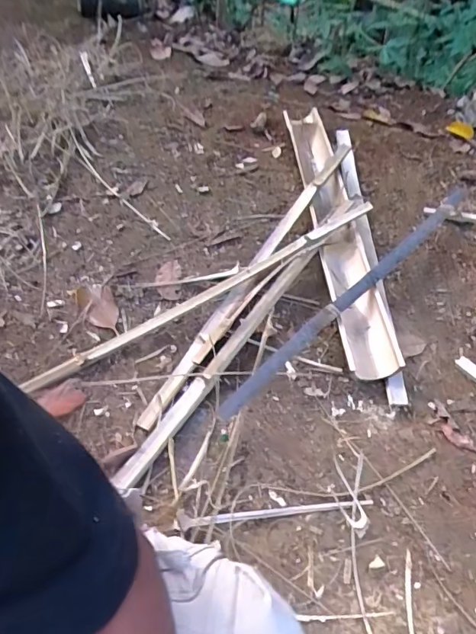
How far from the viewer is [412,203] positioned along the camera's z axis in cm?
118.1

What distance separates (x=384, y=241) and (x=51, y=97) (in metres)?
1.034

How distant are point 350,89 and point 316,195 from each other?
2.228 feet

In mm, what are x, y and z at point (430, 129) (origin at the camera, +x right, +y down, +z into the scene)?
(605, -588, 1414)

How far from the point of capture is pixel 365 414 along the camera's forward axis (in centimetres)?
83.2

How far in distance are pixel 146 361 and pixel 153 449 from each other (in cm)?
17.8

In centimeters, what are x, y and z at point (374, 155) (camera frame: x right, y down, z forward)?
(40.0, -47.4, 131.6)

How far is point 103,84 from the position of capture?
1.444 metres

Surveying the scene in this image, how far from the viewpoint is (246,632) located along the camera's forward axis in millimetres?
284

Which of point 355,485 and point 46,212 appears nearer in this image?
point 355,485

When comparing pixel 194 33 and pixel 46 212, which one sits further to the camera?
pixel 194 33

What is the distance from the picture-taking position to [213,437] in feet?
2.566

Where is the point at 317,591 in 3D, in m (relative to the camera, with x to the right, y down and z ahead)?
(0.117, 0.402, 0.658)

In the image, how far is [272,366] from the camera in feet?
2.646

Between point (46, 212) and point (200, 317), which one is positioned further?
point (46, 212)

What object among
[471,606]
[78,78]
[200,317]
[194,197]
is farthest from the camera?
[78,78]

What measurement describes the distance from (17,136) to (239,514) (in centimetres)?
112.1

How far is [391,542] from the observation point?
70.5 centimetres

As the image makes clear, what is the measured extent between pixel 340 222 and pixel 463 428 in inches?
19.64

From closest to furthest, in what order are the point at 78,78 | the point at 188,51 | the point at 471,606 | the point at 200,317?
the point at 471,606, the point at 200,317, the point at 78,78, the point at 188,51

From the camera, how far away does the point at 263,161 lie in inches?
50.37

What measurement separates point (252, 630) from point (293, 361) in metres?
0.625

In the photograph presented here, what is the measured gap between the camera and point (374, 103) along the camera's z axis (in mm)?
1545
